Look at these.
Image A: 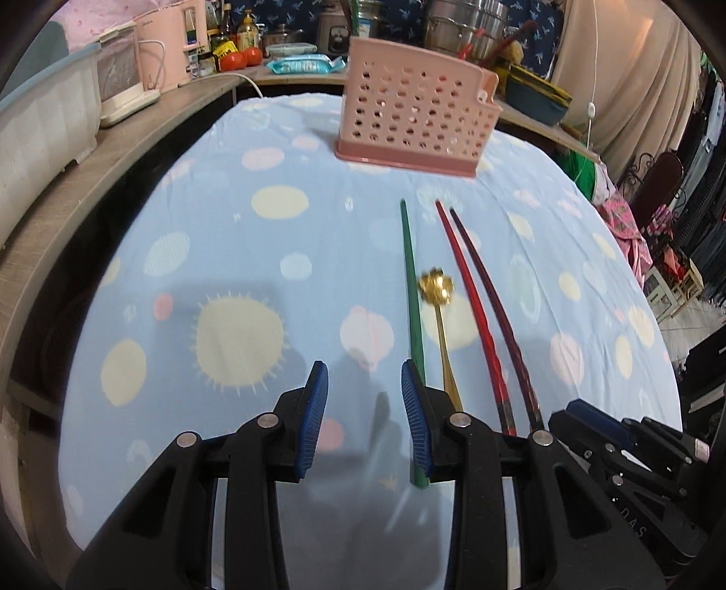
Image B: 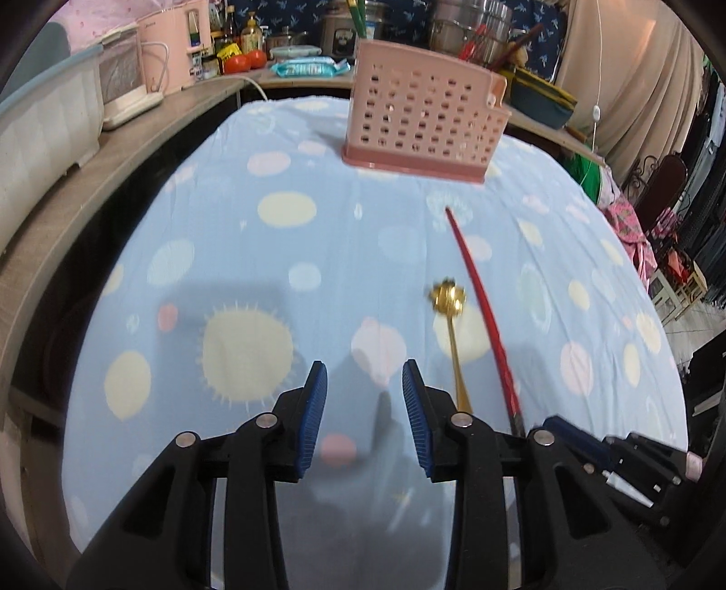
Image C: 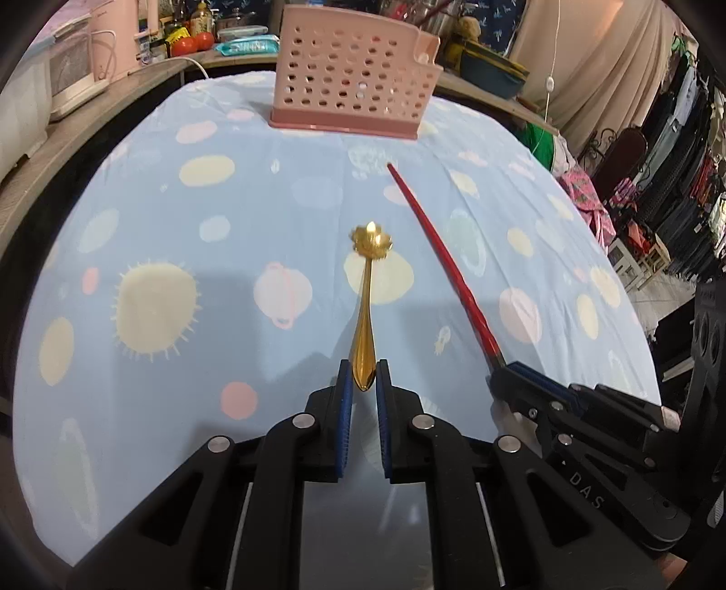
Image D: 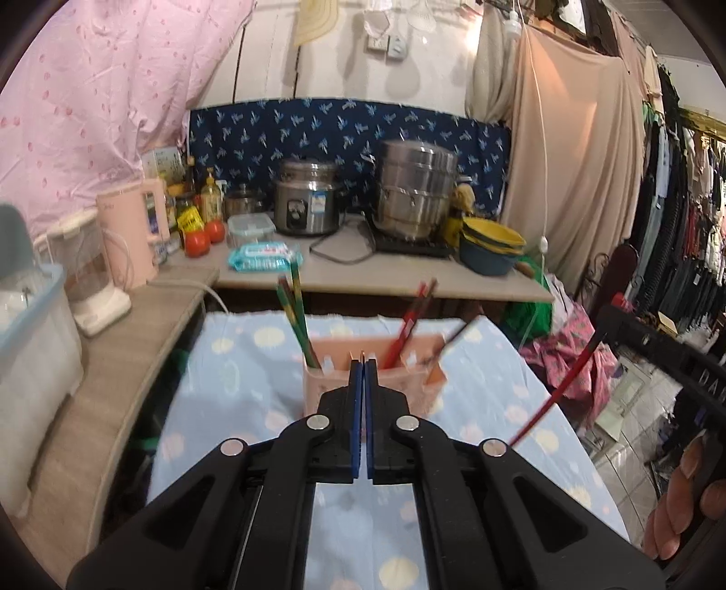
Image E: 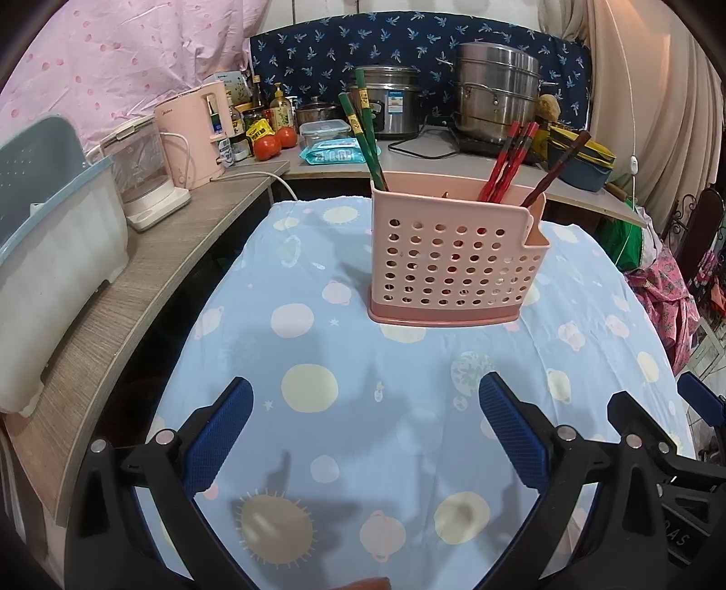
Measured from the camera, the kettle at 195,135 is 0.477 m away.
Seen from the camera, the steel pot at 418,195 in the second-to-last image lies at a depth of 0.820 m.
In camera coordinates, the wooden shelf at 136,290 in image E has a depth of 0.290 m.
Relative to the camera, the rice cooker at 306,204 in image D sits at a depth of 0.871 m.
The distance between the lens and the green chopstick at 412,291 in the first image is 0.201 m.
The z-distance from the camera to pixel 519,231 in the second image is 0.267 m.
